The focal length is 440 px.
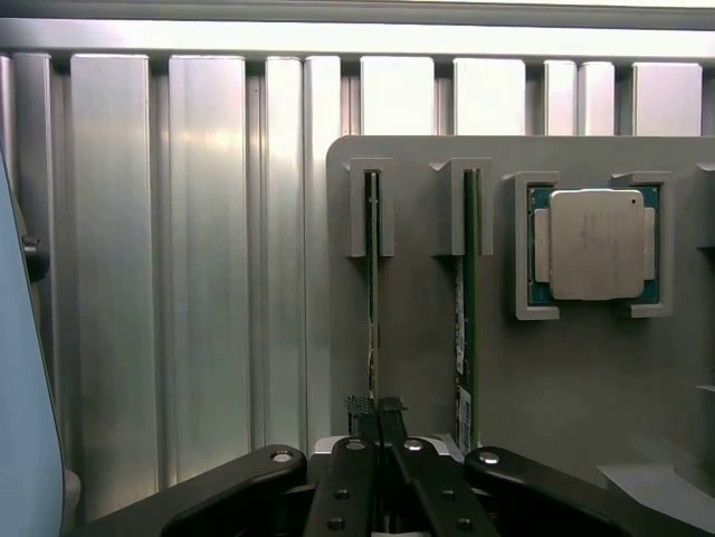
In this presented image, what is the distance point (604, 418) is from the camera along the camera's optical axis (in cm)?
18.8

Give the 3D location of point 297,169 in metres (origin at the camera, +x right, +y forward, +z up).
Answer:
(-0.025, 0.189, 0.045)

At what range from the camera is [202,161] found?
0.187 meters

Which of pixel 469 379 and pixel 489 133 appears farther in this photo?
pixel 489 133

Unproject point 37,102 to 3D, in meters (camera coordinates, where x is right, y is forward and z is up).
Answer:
(-0.134, 0.182, 0.072)

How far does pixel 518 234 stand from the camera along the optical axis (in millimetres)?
173

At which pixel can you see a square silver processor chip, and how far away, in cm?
(596, 244), 17.0 cm

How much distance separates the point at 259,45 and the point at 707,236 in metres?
0.208

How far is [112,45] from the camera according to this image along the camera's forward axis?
0.182m

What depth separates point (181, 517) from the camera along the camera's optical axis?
0.077 metres

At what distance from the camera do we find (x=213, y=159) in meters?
0.188

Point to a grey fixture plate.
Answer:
(425, 380)

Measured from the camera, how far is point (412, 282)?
18.1cm

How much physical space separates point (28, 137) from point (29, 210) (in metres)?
0.031

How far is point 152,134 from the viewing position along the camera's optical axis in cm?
18.7

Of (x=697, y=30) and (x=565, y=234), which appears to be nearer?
(x=565, y=234)

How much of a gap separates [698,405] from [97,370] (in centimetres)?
26.1

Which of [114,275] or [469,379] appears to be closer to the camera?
[469,379]

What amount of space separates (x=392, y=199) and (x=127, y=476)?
0.535ft
